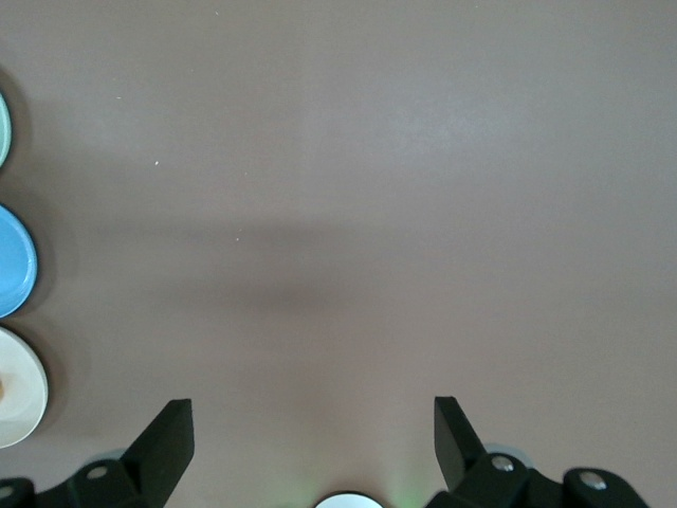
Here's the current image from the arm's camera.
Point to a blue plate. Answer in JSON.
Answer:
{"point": [12, 259]}
